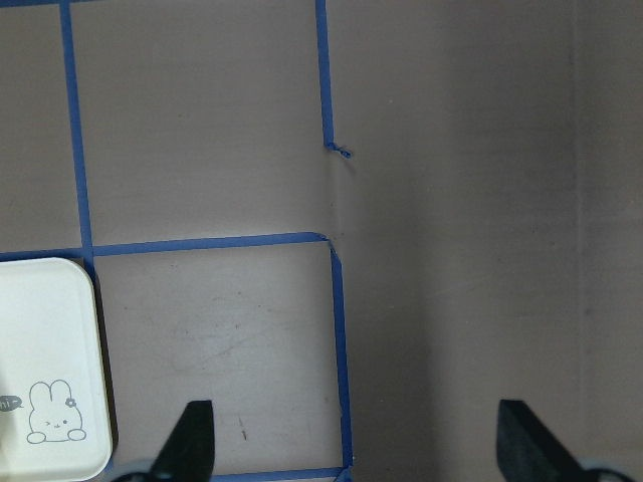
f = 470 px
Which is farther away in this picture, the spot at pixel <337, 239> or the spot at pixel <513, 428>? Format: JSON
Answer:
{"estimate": "spot at pixel <337, 239>"}
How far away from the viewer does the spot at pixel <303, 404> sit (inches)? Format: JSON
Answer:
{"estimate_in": 18.4}
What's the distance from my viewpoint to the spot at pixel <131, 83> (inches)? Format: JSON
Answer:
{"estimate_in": 17.5}
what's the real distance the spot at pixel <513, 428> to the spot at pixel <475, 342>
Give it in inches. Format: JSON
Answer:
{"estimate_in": 13.6}
